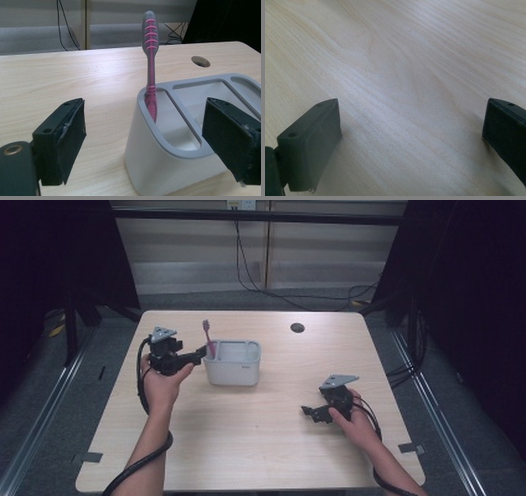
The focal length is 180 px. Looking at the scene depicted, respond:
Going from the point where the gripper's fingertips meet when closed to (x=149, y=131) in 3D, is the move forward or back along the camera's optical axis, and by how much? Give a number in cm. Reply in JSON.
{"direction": "forward", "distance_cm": 2.2}

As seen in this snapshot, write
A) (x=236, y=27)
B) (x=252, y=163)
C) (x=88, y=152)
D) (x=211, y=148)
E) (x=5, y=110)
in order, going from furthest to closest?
(x=236, y=27), (x=5, y=110), (x=88, y=152), (x=211, y=148), (x=252, y=163)

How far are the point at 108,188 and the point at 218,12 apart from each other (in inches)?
58.88

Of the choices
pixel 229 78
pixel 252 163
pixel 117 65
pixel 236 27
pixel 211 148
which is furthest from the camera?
pixel 236 27

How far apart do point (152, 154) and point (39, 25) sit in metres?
1.397

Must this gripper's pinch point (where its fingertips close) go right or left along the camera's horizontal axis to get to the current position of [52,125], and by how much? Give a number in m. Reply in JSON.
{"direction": "left", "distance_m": 0.039}

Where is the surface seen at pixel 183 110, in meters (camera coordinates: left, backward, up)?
(-0.046, -0.153, -0.011)

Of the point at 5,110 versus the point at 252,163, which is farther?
the point at 5,110

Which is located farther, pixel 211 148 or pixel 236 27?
pixel 236 27

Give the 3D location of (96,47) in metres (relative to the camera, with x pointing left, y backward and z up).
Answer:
(0.309, -1.608, 0.464)

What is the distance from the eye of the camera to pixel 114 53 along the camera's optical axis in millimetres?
407

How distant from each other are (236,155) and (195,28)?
1665mm

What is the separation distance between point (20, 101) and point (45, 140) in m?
0.247

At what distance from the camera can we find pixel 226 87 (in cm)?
19.9

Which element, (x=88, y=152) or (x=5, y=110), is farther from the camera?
(x=5, y=110)

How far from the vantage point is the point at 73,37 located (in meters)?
1.445

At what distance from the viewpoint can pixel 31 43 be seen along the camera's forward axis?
1.447m

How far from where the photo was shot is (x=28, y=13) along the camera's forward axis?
1.157 metres

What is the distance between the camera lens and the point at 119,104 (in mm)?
300

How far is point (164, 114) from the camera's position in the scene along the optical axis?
0.198m

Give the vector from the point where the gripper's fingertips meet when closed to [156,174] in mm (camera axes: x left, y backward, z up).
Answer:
(-15, -40, -59)

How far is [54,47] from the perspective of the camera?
4.796ft

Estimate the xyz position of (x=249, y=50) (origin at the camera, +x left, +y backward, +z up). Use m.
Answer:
(-0.365, -0.548, 0.147)

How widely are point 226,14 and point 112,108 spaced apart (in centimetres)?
135.4

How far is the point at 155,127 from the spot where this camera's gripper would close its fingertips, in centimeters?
2.9

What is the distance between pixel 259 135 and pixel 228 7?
4.866 ft

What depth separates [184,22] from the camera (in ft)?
5.877
